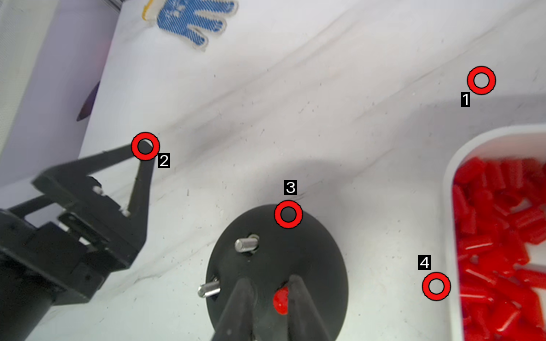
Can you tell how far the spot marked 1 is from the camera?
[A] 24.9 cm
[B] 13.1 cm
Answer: A
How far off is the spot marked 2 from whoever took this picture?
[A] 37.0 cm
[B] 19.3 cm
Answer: B
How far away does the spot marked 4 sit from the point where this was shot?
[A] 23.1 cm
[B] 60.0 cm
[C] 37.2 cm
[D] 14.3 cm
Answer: A
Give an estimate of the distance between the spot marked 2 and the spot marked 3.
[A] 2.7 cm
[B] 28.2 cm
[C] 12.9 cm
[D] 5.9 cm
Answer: C
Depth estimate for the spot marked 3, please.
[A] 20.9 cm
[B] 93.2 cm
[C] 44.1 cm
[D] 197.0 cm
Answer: A
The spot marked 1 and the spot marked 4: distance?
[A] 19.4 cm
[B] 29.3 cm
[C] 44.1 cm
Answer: A
